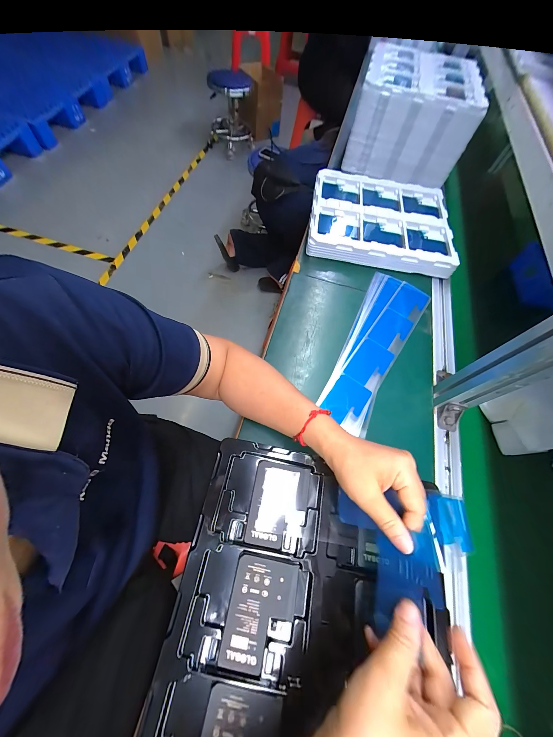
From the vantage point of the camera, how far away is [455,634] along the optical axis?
203mm

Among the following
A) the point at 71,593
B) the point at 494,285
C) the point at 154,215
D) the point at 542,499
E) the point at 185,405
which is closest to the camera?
the point at 71,593

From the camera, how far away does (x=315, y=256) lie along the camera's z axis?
1.808ft

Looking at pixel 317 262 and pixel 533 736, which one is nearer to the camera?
pixel 533 736

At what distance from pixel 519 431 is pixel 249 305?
1.328 m

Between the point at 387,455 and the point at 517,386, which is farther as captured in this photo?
the point at 517,386

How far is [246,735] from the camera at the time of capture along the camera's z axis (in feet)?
0.724

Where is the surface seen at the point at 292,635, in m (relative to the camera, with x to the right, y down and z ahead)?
(0.016, 0.267, 0.252)

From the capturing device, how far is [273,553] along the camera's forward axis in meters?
0.280

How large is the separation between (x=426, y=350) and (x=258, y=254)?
120.5 centimetres

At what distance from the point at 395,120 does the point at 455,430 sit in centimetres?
65.1

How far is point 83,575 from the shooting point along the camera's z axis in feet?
0.728

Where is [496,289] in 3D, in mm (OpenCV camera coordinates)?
(481, -172, 552)

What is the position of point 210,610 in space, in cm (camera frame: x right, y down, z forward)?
(-6.8, 24.9, 25.9)

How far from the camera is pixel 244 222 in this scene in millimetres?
1646

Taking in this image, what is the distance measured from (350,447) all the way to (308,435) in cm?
5.2

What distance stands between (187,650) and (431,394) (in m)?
0.455

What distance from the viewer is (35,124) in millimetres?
1701

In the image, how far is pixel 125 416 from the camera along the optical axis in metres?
0.261

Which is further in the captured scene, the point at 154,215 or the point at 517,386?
the point at 154,215

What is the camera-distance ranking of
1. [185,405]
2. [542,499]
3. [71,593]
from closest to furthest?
[71,593] → [542,499] → [185,405]

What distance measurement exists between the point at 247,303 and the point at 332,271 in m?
1.002

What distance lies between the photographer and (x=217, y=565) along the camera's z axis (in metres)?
0.274
